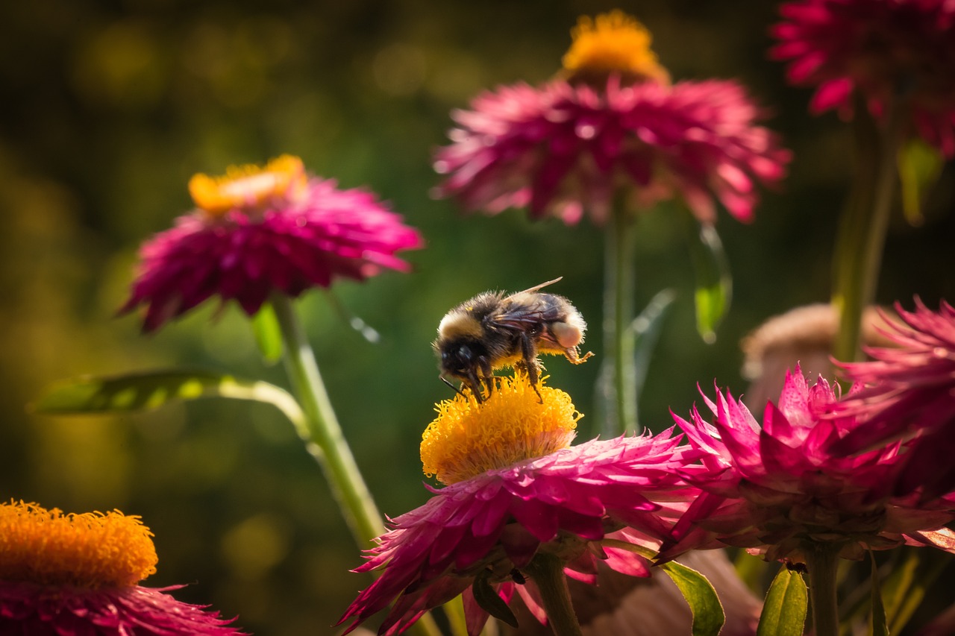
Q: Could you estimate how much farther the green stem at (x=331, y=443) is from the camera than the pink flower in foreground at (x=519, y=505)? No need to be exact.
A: About 6 cm.
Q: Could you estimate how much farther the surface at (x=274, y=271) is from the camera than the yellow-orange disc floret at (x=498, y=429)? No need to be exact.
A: About 4 cm.
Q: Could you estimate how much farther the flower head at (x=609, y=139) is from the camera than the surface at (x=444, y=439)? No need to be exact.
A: About 5 cm.
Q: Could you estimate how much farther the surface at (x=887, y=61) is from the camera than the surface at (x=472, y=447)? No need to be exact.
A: About 4 cm.
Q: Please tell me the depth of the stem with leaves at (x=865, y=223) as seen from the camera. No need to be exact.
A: About 22 cm.
